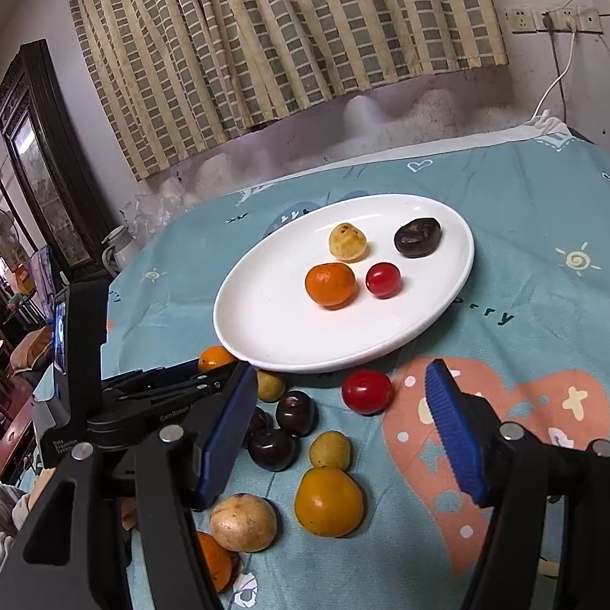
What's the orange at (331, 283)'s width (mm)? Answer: For the orange at (331, 283), the width is 45 millimetres.
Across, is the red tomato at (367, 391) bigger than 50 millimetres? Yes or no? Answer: no
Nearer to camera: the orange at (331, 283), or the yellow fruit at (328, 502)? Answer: Comparing the orange at (331, 283) and the yellow fruit at (328, 502), the smaller distance from the camera belongs to the yellow fruit.
